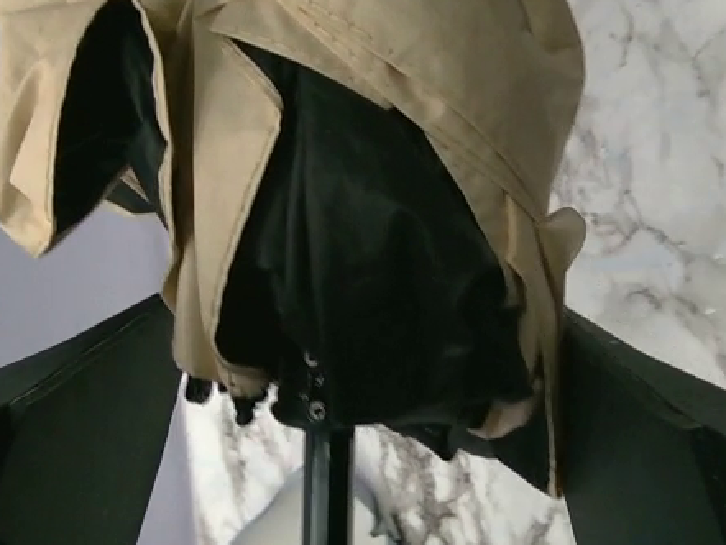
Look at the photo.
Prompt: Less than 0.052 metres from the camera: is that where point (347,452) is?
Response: No

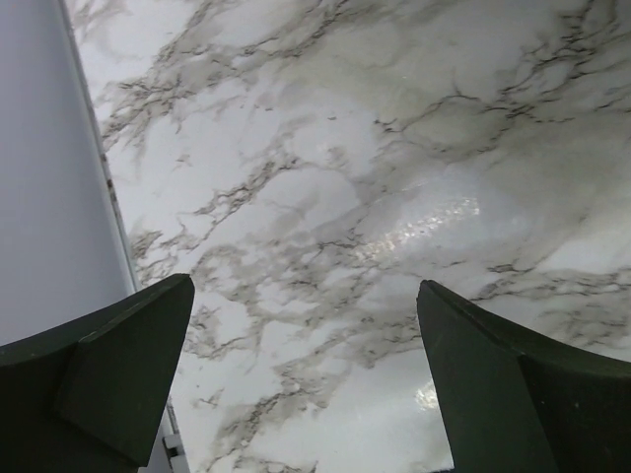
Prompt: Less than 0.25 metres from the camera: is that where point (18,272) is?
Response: No

